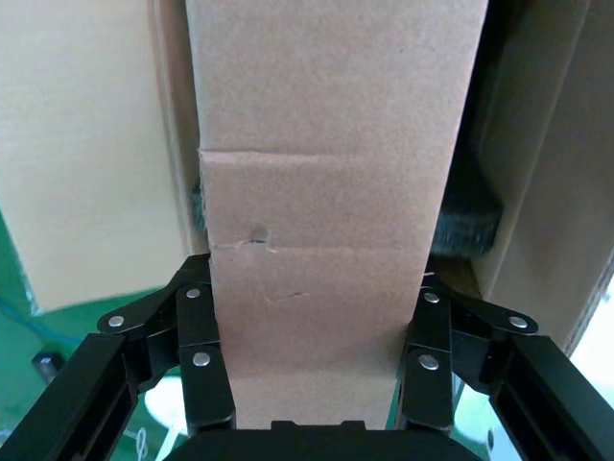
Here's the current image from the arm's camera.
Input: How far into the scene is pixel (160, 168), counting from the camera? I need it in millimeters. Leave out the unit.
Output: 365
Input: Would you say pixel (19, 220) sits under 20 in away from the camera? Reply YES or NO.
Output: YES
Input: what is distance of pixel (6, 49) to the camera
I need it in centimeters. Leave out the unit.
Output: 28.0
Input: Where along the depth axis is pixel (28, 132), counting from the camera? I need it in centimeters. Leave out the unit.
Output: 30.8
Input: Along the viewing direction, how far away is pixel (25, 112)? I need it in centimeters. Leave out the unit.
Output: 30.2
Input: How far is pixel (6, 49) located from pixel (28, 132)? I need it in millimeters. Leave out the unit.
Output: 60
